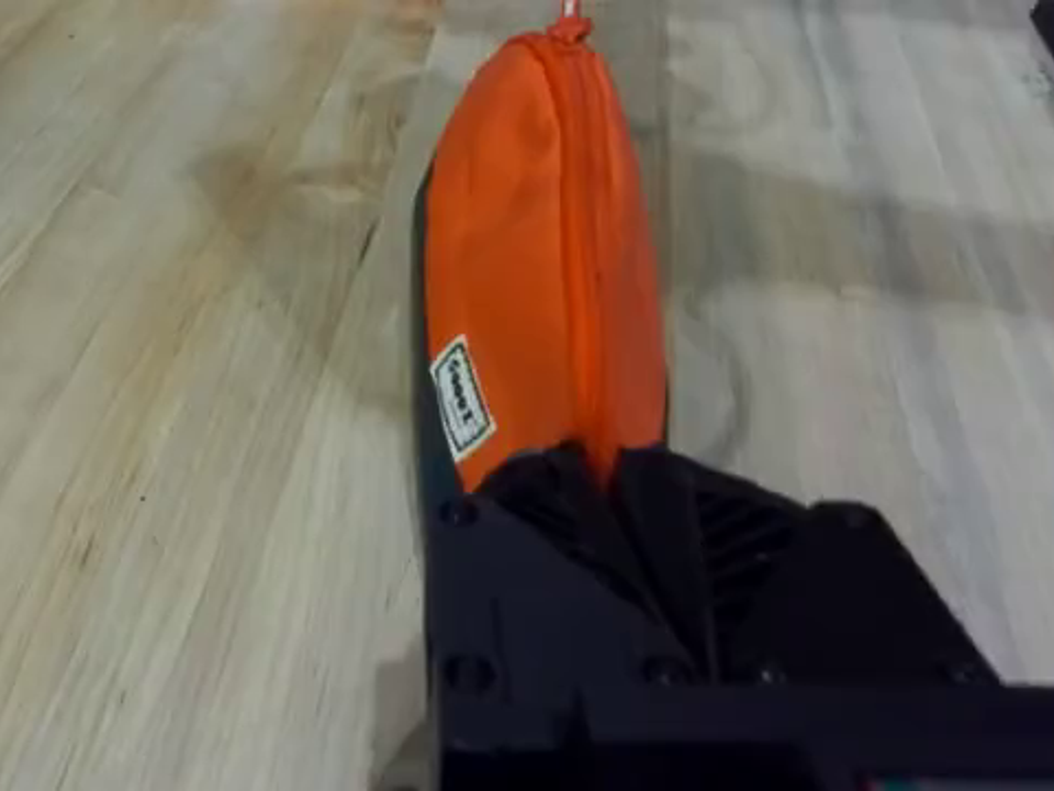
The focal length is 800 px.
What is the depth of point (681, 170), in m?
0.404
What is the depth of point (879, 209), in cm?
39.4
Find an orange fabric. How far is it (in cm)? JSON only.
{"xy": [539, 244], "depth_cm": 23.8}
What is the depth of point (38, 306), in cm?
32.0
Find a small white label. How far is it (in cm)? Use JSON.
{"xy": [471, 425], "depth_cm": 24.0}
